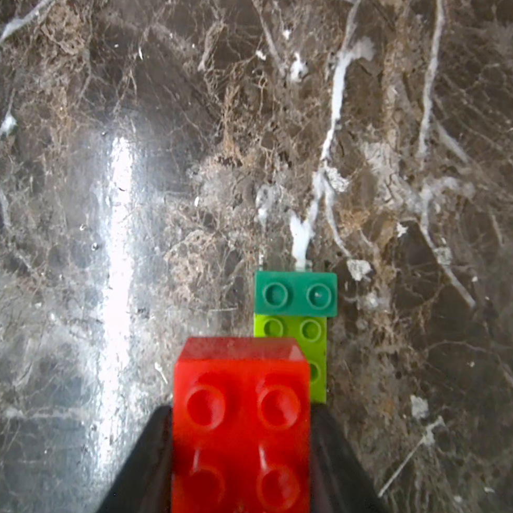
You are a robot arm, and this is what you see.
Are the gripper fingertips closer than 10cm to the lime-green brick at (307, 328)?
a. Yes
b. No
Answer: a
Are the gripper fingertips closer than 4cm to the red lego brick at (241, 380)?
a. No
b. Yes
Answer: b
